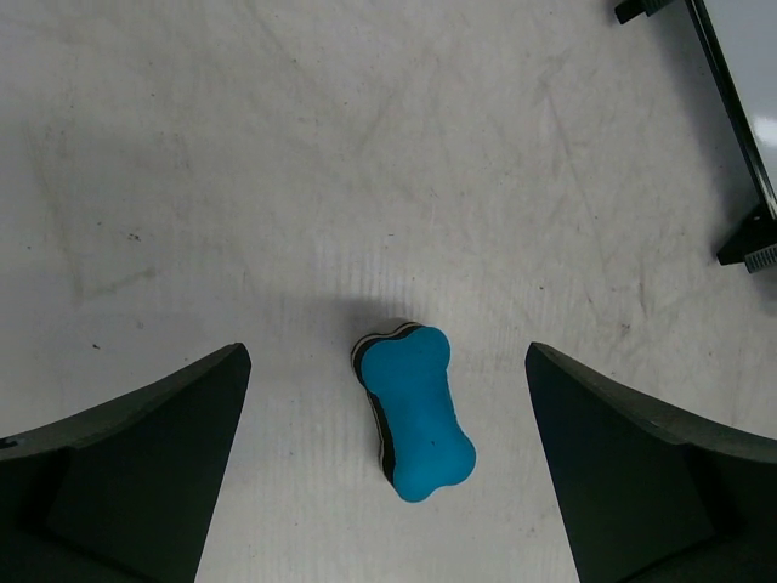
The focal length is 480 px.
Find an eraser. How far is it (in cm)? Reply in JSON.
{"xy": [415, 414], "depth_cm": 19.8}
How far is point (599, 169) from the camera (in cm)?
24.0
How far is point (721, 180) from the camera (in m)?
0.267
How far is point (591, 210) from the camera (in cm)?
24.1
